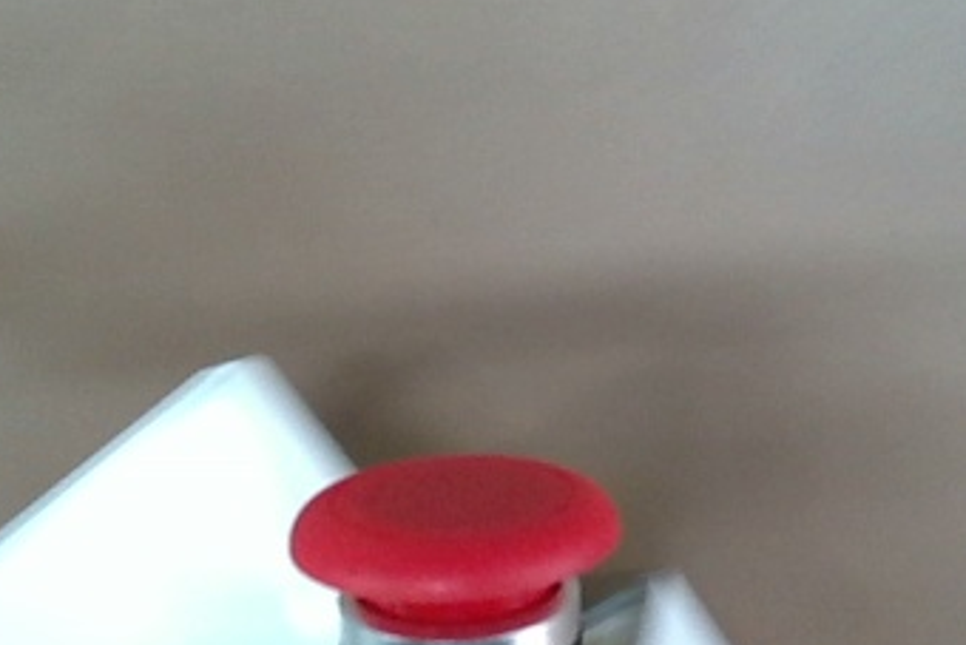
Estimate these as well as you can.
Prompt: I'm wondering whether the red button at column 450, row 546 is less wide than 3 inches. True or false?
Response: True.

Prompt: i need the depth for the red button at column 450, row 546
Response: Somewhere near 4.7 inches.

